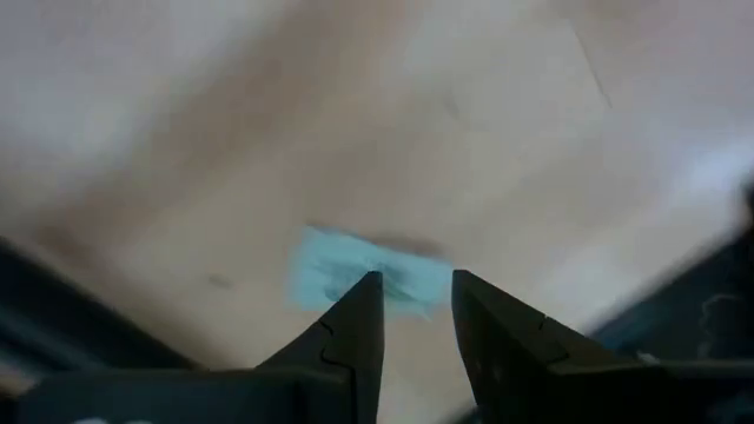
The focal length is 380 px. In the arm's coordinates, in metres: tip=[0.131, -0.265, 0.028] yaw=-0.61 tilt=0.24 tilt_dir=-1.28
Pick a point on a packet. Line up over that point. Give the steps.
Packet: at (352, 269)
Spot straight below the gripper: (385, 213)
Offset right in the picture ≈ -0.014 m
Offset up in the picture ≈ -0.023 m
Picture right, in the arm's axes = (cos(yaw), sin(yaw)) = (cos(-0.61), sin(-0.61)) = (0.820, -0.573)
Picture up, in the arm's axes = (-sin(yaw), cos(yaw)) = (0.573, 0.820)
Move = offset right × picture right + offset up × picture up = -0.014 × (0.820, -0.573) + (-0.023) × (0.573, 0.820) = (-0.025, -0.011) m
New position = tip + move = (0.131, -0.265) + (-0.025, -0.011) = (0.106, -0.276) m
Distance to move = √((-0.025)² + (-0.011)²) = 0.027 m
Lined up before the move (within 0.02 m)? 0.027 ≥ 0.02, so no
